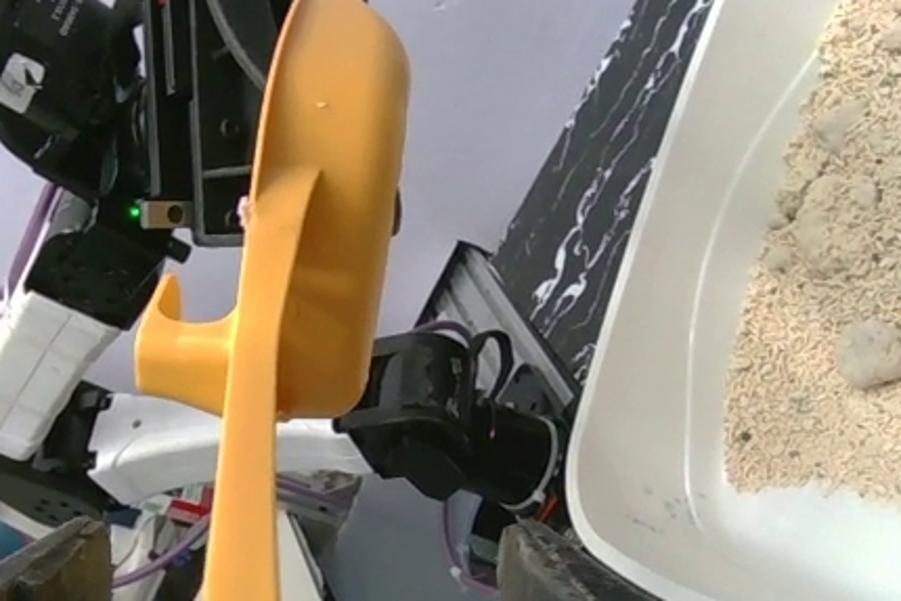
- Still short of the white tag at column 22, row 74 after the jaws advance 40 cm straight ahead?
a) No b) Yes
- a) No
- How far ahead along the tool axis is the yellow slotted plastic scoop from the TCP?
a) 2.4 cm b) 5.0 cm
- a) 2.4 cm
- Sideways adjustment for the yellow slotted plastic scoop?
- 0.5 cm to the left.
- Which way should the end effector shift to line up with the white tag at column 22, row 74, left or right?
a) right b) left
- b) left
